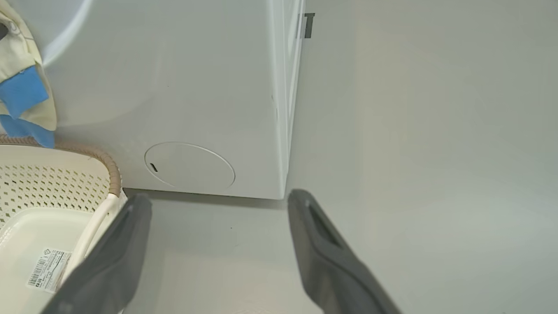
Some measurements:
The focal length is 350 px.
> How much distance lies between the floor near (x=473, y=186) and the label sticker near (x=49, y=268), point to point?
Roughly 0.551m
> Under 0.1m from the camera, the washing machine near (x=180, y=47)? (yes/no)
No
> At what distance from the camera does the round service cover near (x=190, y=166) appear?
Roughly 0.385m
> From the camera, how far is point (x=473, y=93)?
Roughly 0.555m
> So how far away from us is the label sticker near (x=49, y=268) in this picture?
Roughly 0.410m
